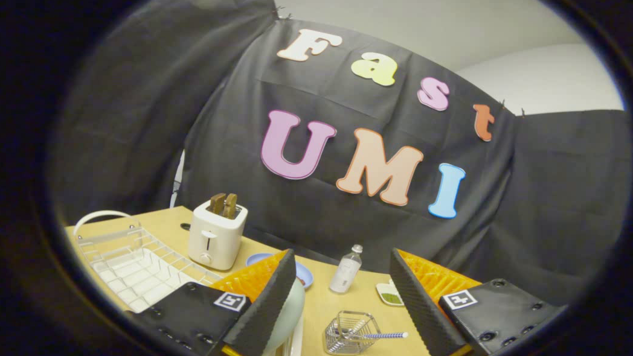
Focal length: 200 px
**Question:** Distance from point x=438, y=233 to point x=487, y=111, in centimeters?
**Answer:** 104.9

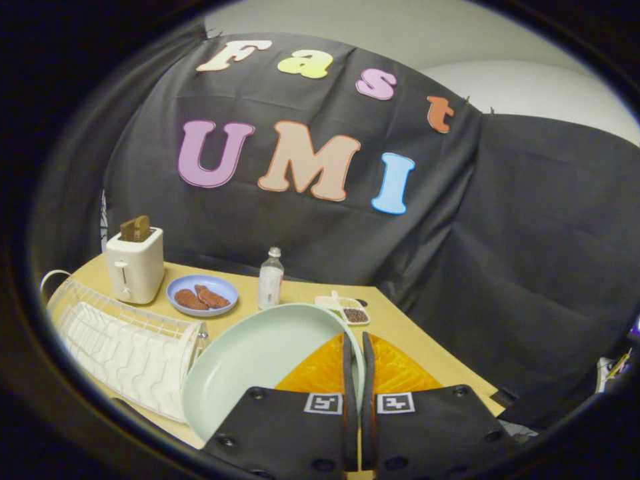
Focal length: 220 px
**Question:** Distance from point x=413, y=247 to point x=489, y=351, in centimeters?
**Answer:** 72.0

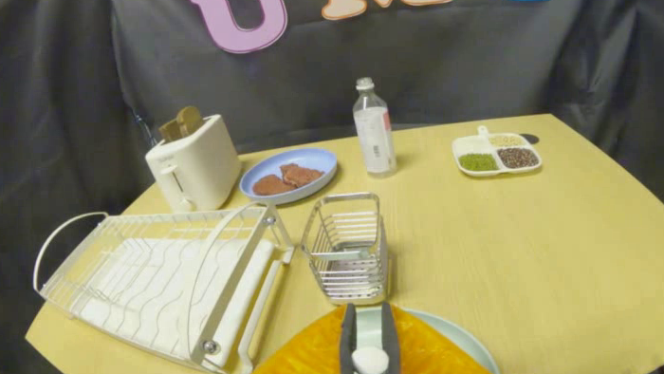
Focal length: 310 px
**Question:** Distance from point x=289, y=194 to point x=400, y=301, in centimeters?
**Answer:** 31.1

